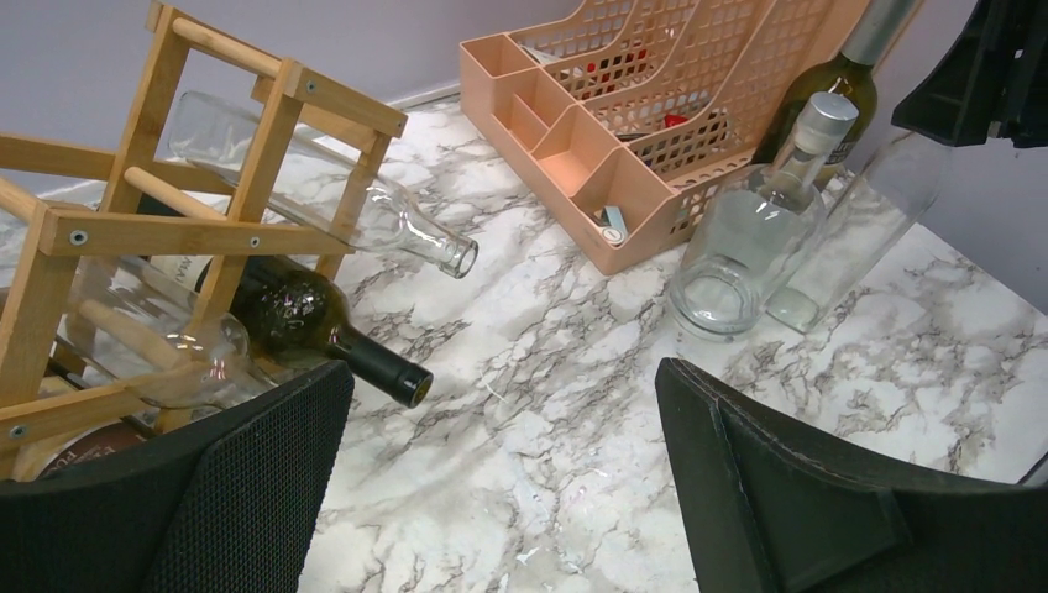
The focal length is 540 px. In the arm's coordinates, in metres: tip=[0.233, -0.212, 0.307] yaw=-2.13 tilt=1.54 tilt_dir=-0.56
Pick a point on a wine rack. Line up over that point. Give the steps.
Wine rack: at (74, 231)
Going straight down, the gripper lands at: (476, 585)
Gap right in the picture ≈ -0.193 m
Gap up in the picture ≈ 0.100 m
Picture right, in the arm's axes = (cos(yaw), sin(yaw)) = (cos(-2.13), sin(-2.13)) = (-0.531, -0.848)
Picture up, in the arm's axes = (-sin(yaw), cos(yaw)) = (0.848, -0.531)
Move = gap right × picture right + gap up × picture up = -0.193 × (-0.531, -0.848) + 0.100 × (0.848, -0.531) = (0.187, 0.111) m
Goal = tip + move = (0.233, -0.212) + (0.187, 0.111) = (0.420, -0.101) m
Length of the move = √(0.187² + 0.111²) = 0.217 m
Lined up already (within 0.02 m)? 0.217 ≥ 0.02, so no
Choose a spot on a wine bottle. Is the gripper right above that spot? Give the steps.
Wine bottle: at (842, 77)
Going straight down, the gripper lands at: (476, 585)
Gap right in the picture ≈ 0.266 m
Gap up in the picture ≈ 0.320 m
Picture right, in the arm's axes = (cos(yaw), sin(yaw)) = (cos(-2.13), sin(-2.13)) = (-0.531, -0.848)
Picture up, in the arm's axes = (-sin(yaw), cos(yaw)) = (0.848, -0.531)
Move = gap right × picture right + gap up × picture up = 0.266 × (-0.531, -0.848) + 0.320 × (0.848, -0.531) = (0.130, -0.395) m
Goal = tip + move = (0.233, -0.212) + (0.130, -0.395) = (0.363, -0.607) m
Length of the move = √(0.130² + (-0.395)²) = 0.416 m
Lined up (within 0.02 m)? 0.416 ≥ 0.02, so no
